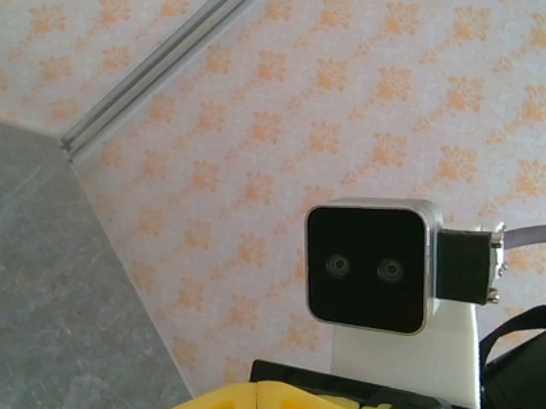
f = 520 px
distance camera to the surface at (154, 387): 0.641m
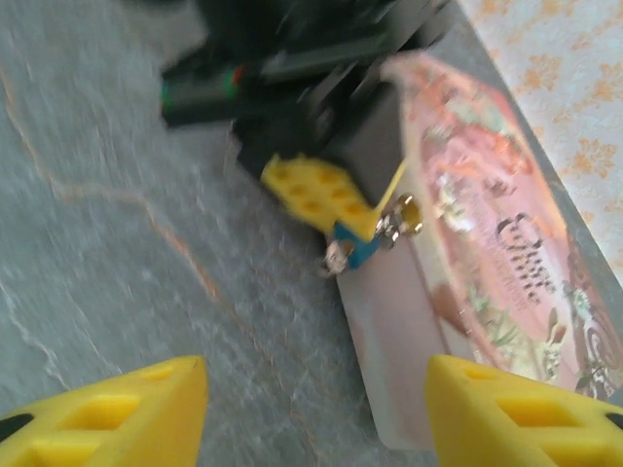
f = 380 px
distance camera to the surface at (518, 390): 0.072m
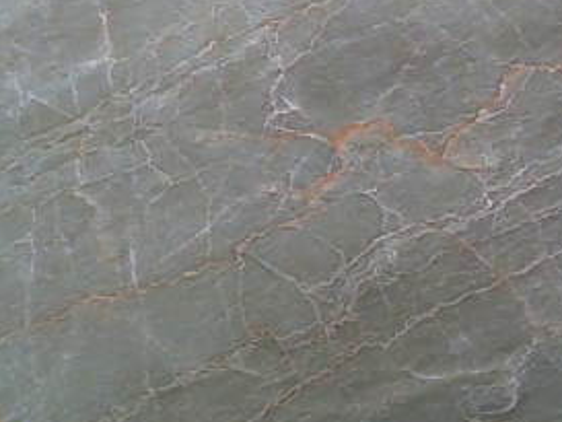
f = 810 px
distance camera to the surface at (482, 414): 0.161m
